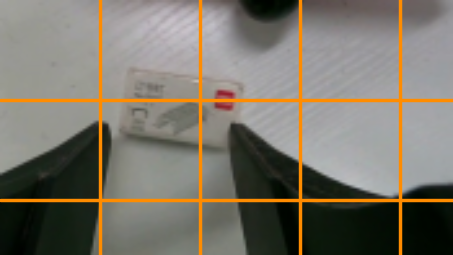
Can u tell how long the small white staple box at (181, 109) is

5.7 cm

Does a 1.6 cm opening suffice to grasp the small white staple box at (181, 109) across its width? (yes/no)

no

